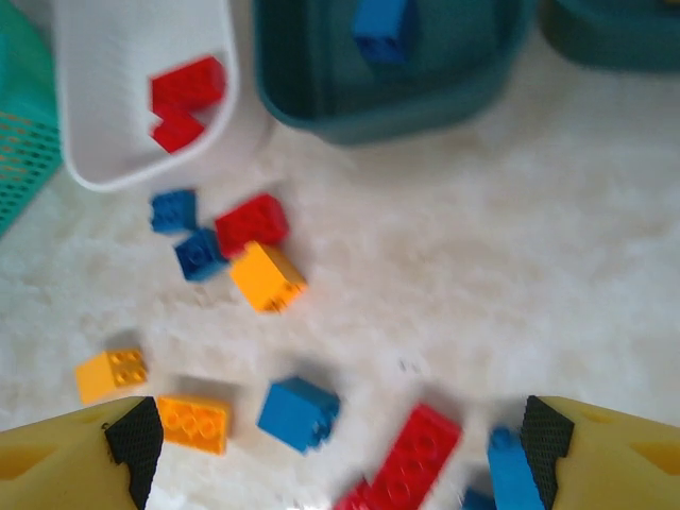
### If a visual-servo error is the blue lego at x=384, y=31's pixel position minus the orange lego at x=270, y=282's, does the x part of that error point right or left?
right

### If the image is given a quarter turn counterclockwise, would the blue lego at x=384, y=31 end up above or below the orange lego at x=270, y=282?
above

